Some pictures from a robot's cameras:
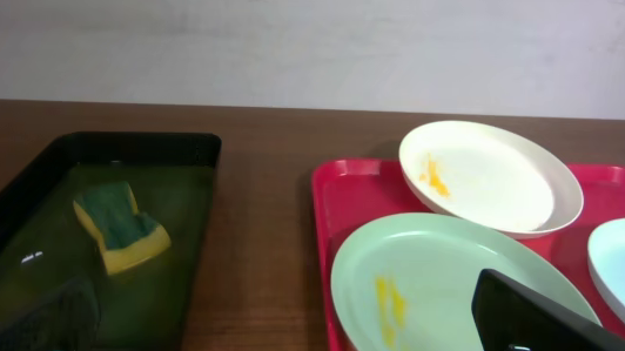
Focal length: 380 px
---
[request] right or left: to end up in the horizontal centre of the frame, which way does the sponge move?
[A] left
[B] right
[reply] [B]
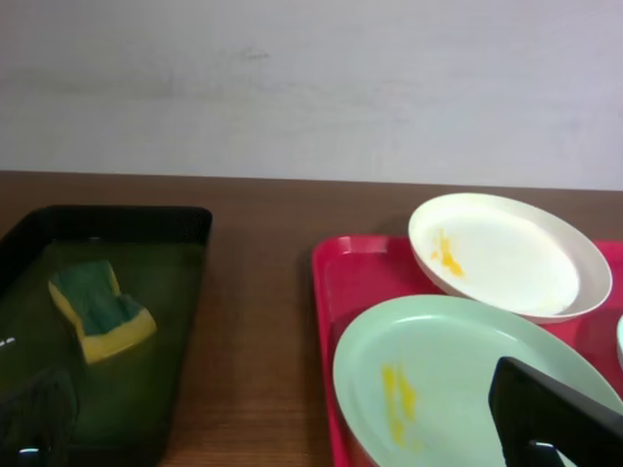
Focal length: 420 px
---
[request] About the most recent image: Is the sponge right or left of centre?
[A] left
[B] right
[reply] [A]
